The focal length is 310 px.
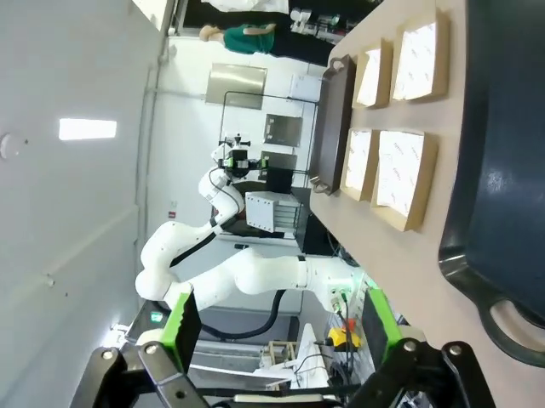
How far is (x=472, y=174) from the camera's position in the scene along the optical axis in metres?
0.296

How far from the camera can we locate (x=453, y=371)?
7.8 cm

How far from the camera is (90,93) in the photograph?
7.973ft

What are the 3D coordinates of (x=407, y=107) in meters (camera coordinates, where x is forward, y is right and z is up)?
(0.474, 0.229, 0.179)

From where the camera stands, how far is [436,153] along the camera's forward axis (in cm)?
38.8

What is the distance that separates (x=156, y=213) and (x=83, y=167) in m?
2.041

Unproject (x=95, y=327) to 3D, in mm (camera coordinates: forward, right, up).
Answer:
(2887, -1985, -1294)

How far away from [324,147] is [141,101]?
11.973ft

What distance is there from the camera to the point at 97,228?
2945 millimetres

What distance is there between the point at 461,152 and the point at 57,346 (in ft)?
10.061

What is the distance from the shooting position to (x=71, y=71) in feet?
6.651

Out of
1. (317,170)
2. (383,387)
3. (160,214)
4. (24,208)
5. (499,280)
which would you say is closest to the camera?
(383,387)

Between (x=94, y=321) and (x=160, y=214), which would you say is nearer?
(x=94, y=321)

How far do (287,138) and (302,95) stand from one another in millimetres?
696

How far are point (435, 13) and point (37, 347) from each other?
292.0 cm

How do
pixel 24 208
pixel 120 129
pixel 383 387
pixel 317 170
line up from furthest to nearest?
1. pixel 120 129
2. pixel 24 208
3. pixel 317 170
4. pixel 383 387

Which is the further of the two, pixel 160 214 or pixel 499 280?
pixel 160 214

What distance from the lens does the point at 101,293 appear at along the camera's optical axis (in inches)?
120.53

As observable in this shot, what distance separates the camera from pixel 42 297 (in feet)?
6.332

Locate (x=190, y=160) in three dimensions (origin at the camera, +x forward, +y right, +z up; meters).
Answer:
(4.439, -1.237, 0.771)

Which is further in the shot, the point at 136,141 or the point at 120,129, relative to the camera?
the point at 136,141

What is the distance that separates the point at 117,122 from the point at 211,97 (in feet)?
5.200

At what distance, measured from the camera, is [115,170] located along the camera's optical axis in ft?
10.769
